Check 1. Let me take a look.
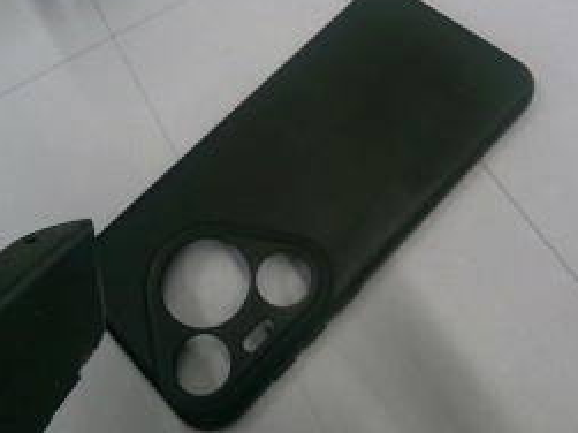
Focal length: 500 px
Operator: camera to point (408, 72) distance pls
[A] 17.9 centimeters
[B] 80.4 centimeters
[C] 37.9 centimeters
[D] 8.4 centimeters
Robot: [A]
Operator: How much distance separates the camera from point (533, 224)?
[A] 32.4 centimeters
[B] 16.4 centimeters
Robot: [B]
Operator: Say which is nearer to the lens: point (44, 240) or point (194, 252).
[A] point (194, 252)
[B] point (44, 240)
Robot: [B]
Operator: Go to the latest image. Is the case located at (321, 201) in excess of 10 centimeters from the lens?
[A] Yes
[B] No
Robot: [A]
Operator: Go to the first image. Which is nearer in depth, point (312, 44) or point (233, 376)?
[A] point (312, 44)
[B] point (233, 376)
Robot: [B]
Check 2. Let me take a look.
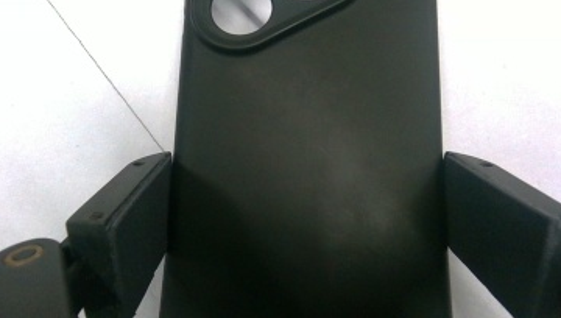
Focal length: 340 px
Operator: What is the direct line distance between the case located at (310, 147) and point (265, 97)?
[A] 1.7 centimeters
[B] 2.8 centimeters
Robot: [A]
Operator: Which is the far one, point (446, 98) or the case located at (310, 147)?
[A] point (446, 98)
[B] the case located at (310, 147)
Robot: [A]
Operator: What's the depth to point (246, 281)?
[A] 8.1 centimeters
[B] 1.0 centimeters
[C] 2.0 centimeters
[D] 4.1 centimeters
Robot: [A]
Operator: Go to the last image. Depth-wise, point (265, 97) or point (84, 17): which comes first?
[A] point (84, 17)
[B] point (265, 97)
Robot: [B]
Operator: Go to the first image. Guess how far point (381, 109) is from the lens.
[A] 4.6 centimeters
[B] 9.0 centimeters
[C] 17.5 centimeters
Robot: [C]
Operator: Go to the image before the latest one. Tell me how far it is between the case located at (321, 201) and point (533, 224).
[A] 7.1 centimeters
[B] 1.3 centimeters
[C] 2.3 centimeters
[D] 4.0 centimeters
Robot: [A]
